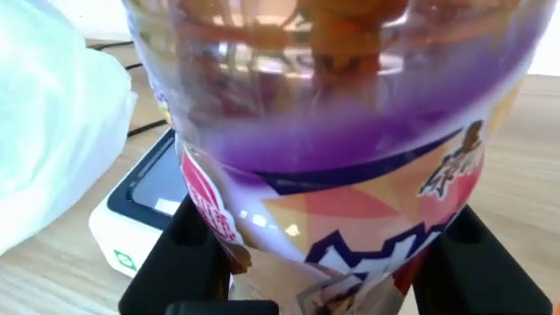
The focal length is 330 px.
- What's the depth of the point at [118, 135] in this frame?
- 0.318 m from the camera.
- From where this photo was taken, how far away is the point at [20, 296]?
- The camera is 0.230 m from the point at [20, 296].
- is the point at [87, 112] closer than 0.4 m to the camera
- Yes.
- At what distance from the camera does the point at [73, 100] appear?
- Roughly 0.262 m from the viewpoint.
- What's the camera depth reading for the point at [529, 160]?
- Roughly 0.253 m from the viewpoint.
- depth from camera for the point at [84, 225]
- That's 0.277 m.
- Distance of the point at [54, 97] from the lens?
- 0.247 m.
